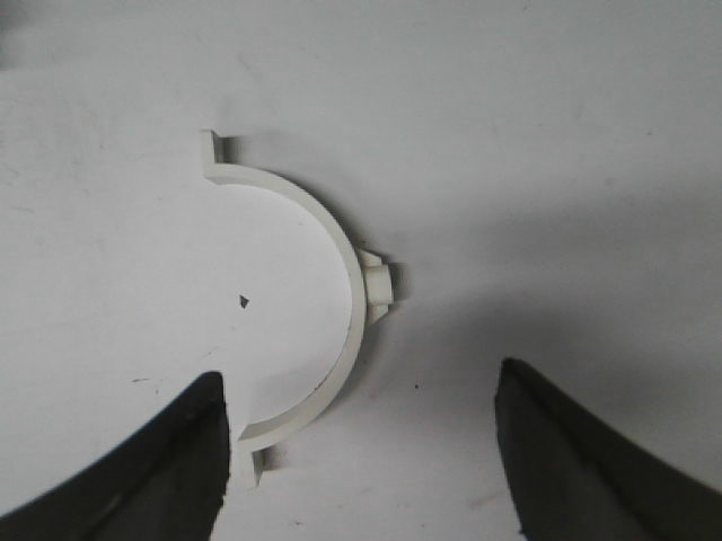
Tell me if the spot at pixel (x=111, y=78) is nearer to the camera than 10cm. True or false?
false
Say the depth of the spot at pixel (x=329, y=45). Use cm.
I'd say 25.7cm.
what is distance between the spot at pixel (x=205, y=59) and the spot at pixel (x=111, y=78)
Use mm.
My estimate is 44mm.
